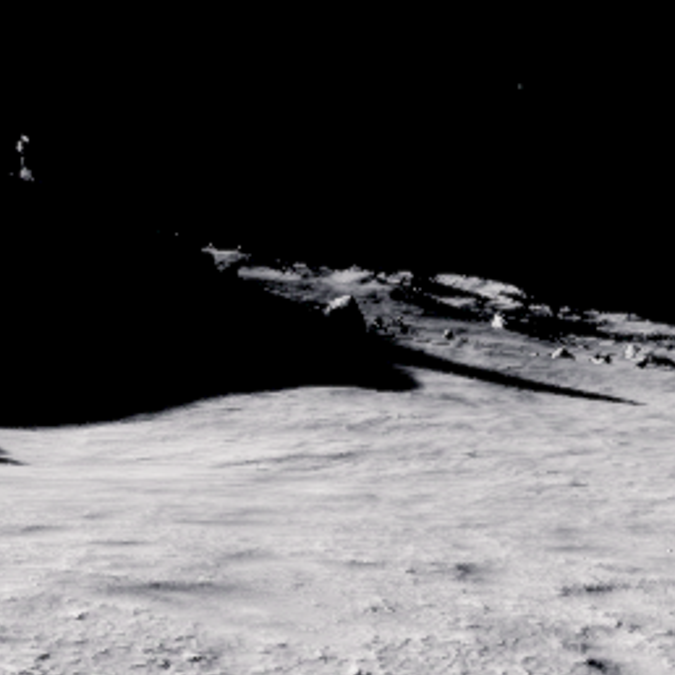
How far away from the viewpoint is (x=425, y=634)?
5284 millimetres

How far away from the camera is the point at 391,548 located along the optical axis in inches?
342

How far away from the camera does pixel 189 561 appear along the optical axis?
6.55m

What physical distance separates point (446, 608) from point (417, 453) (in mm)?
19493

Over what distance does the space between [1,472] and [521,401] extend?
44536 mm

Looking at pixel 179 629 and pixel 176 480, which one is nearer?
pixel 179 629

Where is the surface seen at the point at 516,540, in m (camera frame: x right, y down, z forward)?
(2.09, 2.51, 10.19)

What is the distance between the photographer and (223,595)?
549 centimetres

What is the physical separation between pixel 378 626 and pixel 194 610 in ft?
3.93

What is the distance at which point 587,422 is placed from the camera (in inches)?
1704

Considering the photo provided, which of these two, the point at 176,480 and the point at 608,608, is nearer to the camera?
the point at 608,608

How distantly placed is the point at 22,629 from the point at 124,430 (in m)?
27.2

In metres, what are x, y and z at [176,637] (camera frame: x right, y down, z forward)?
(-0.90, 1.69, 4.40)

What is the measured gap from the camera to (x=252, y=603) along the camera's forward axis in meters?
5.40

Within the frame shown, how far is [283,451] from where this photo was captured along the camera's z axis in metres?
26.0

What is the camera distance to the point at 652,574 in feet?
28.3

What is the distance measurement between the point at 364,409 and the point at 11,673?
3716cm

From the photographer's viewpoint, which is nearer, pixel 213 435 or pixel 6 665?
pixel 6 665

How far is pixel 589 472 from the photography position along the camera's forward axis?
70.8ft

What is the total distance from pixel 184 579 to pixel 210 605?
666 millimetres

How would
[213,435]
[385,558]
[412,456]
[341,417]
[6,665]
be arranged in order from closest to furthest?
[6,665], [385,558], [412,456], [213,435], [341,417]

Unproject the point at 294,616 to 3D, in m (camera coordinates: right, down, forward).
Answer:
(-0.29, 1.83, 5.23)

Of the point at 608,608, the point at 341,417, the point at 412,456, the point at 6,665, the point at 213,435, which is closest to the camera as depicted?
the point at 6,665
